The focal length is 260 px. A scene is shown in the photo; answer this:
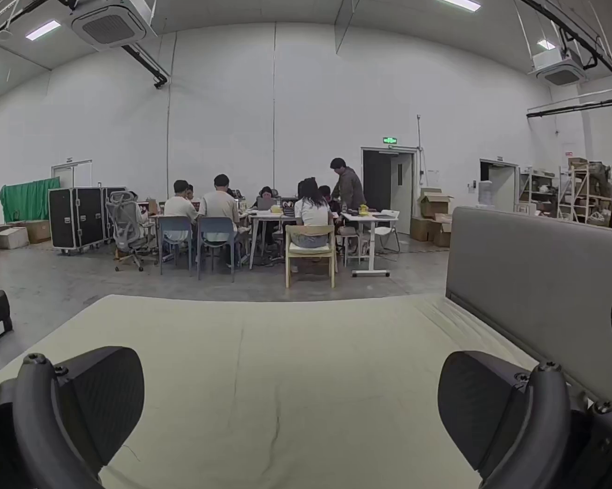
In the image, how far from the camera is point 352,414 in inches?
24.39

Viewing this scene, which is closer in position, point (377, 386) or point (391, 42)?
point (377, 386)

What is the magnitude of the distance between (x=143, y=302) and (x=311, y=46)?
21.752 ft

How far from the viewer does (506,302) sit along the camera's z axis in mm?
907

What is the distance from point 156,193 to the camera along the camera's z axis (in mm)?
5578

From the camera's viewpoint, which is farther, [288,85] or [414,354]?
[288,85]

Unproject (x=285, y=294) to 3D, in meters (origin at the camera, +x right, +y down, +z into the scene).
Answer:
(-0.219, 0.534, 2.776)

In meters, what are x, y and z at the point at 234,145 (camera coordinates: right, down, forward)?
(-1.614, -2.240, 5.577)

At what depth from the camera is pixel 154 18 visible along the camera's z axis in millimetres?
3963

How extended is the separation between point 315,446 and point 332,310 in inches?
31.34

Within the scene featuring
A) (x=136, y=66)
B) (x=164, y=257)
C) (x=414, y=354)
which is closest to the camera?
(x=414, y=354)

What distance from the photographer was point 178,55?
492.7 centimetres

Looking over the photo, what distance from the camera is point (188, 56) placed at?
4975 mm

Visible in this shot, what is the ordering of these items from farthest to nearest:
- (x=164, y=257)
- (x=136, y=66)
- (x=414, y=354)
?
1. (x=136, y=66)
2. (x=164, y=257)
3. (x=414, y=354)

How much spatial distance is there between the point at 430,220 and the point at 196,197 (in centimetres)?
533.2

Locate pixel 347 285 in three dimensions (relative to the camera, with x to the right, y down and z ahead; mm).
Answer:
(493, 487, 3074)

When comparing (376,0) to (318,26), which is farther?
(318,26)

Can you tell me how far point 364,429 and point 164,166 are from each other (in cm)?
644.5

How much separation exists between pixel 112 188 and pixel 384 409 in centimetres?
637.9

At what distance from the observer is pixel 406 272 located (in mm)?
3523

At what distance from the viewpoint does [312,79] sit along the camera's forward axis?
545.0cm

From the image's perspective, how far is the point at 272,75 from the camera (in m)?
5.328

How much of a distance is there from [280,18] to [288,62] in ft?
4.214
